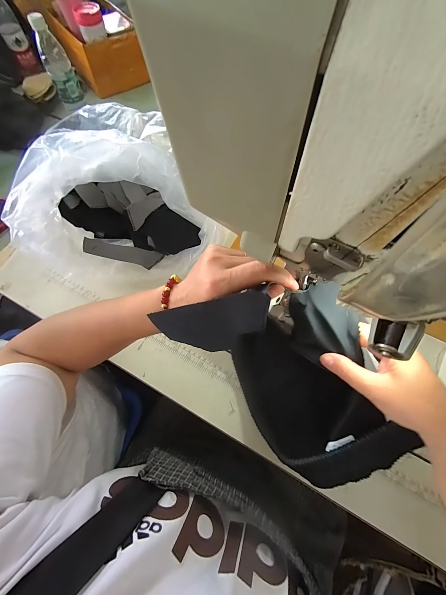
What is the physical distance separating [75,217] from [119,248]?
0.106 metres

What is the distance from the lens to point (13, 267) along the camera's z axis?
18.54 inches

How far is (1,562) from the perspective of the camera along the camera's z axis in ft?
0.535

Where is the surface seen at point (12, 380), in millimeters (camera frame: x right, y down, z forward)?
(-218, 86, 261)

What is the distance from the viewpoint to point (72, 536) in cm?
19.4

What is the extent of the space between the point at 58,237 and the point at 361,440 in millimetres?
509

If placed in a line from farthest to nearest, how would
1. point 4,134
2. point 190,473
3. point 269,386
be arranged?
1. point 4,134
2. point 269,386
3. point 190,473

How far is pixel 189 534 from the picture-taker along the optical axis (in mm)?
228

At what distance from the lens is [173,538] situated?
0.710ft

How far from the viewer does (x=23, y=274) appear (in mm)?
473

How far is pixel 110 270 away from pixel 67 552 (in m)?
0.350

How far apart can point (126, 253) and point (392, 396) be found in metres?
0.425

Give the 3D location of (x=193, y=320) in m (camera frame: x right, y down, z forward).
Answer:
(-0.027, 0.021, 0.231)

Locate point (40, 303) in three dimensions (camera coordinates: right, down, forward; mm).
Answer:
(-356, 12, 490)

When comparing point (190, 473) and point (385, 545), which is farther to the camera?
point (385, 545)

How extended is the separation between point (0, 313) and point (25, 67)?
0.790 metres

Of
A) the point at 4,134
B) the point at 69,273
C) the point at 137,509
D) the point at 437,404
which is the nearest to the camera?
the point at 437,404

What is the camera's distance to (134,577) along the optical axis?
0.599 feet

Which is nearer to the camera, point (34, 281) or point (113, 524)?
point (113, 524)

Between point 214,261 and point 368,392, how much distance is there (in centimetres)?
18.2

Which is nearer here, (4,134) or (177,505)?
(177,505)

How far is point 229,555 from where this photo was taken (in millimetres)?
223

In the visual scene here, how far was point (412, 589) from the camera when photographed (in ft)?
2.405
